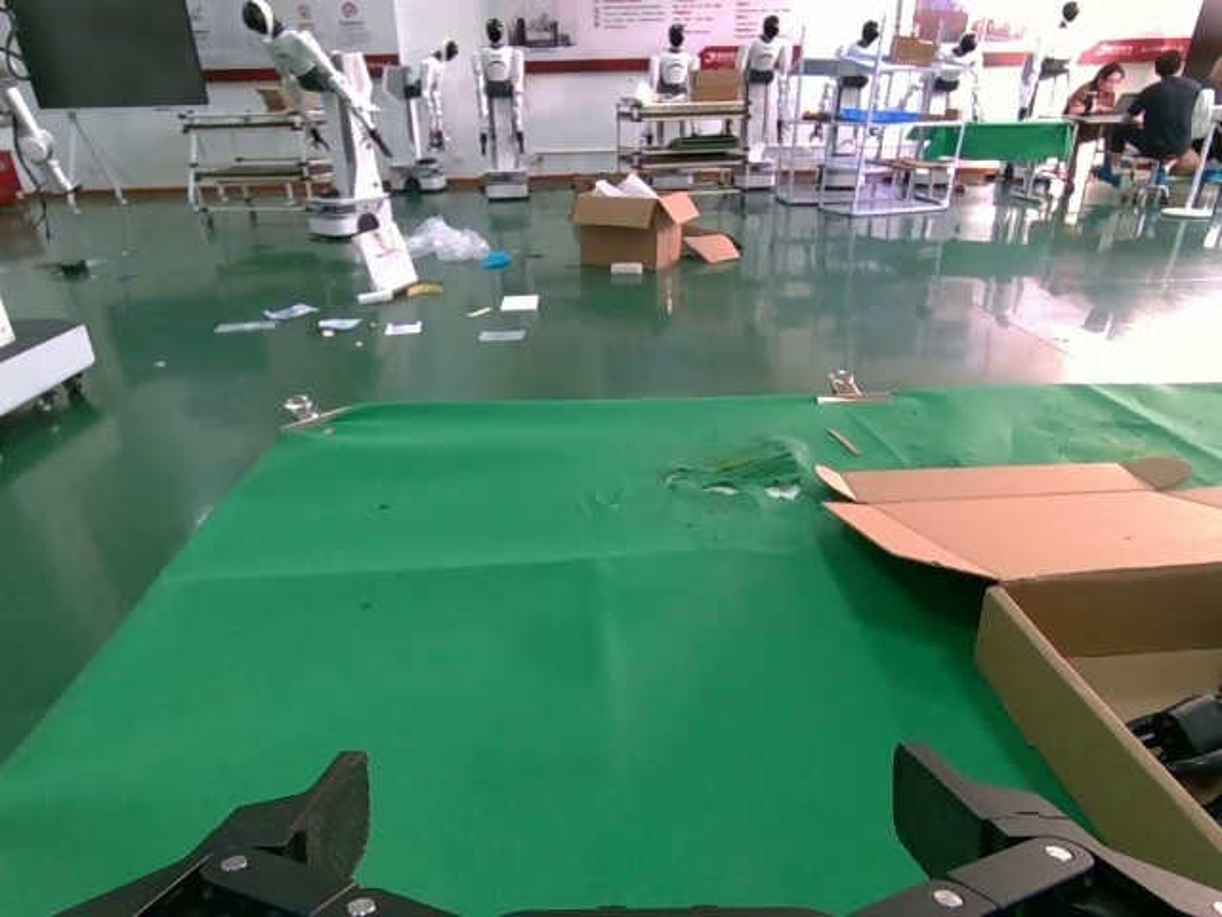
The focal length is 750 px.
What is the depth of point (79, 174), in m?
5.322
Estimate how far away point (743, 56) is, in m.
4.889
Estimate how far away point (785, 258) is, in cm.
422.1
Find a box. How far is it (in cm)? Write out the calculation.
Pixel: (715, 85)
Edges: (694, 85), (741, 85)
Size in the image = 741 - 694 = 47 px
Physical size ≈ 31.3 cm
Distance from the camera = focal length * physical size / size in the image = 750 * 31.3 / 47 = 499.5 cm
